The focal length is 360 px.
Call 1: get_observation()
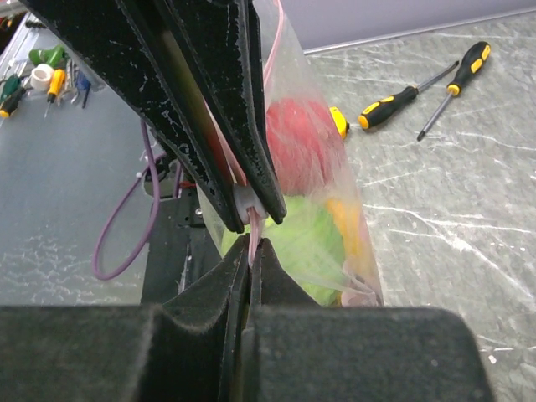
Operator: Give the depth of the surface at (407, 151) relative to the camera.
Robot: 49.6 cm from the camera.
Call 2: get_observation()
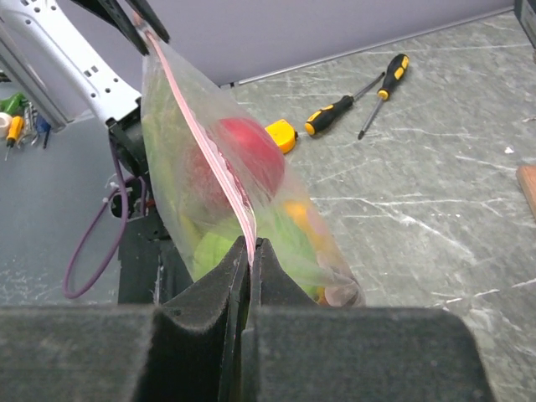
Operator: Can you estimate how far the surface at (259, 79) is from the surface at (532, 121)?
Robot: I get 48.2 cm.
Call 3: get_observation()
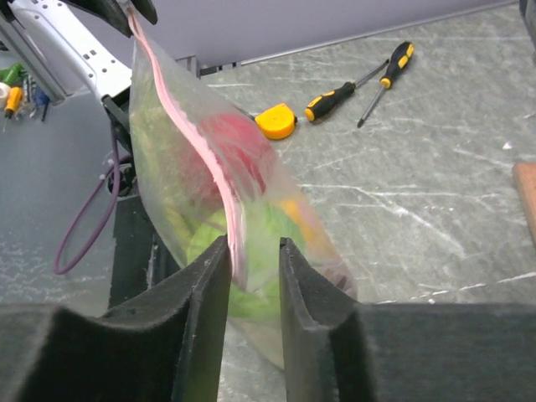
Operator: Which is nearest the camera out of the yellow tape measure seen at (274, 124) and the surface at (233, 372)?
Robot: I'd say the surface at (233, 372).
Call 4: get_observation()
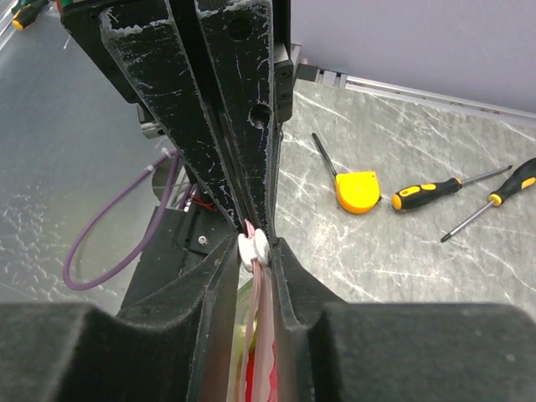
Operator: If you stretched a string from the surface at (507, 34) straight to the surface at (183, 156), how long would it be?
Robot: My estimate is 57.9 cm.
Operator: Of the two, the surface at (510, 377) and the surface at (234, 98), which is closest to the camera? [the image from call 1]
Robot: Going with the surface at (234, 98).
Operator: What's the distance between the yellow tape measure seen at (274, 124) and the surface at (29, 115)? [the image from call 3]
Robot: Best guess: 52.6 cm.
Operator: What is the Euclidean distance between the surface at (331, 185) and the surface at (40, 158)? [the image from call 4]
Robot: Roughly 42.7 cm.
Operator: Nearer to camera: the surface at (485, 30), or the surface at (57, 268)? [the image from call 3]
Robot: That would be the surface at (57, 268).
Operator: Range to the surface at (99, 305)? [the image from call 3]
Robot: Estimated at 46.0 cm.
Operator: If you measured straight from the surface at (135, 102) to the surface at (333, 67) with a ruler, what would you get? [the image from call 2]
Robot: Somewhere around 40.0 cm.
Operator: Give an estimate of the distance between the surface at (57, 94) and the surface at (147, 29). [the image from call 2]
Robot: About 62.2 cm.
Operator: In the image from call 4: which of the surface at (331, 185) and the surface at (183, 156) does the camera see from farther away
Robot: The surface at (331, 185) is farther.
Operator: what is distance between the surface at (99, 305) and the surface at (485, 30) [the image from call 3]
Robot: Estimated: 77.5 cm.
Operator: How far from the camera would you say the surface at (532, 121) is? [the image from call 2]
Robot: Its depth is about 52.1 cm.
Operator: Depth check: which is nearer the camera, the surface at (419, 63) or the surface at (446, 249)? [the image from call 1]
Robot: The surface at (446, 249) is the nearer one.
